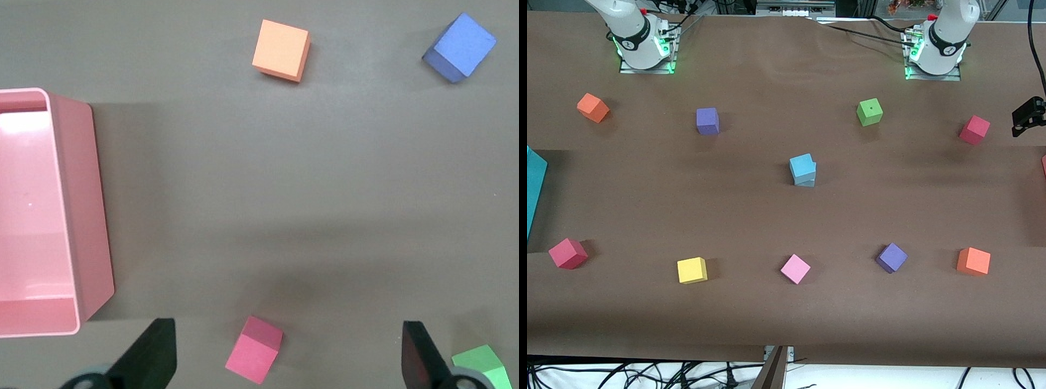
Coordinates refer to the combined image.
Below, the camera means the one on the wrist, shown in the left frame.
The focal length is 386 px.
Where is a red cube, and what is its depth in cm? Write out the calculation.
Location: (254, 351)
Edge pixels: (236, 340), (275, 359)
Size in the image = √((275 − 236)² + (359 − 340)²) = 43 px
Physical size ≈ 6.0 cm
Distance from the camera = focal length × physical size / size in the image = 386 × 6.0 / 43 = 53.9 cm
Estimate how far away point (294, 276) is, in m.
0.589
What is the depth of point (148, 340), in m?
0.129
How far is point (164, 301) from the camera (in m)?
0.598
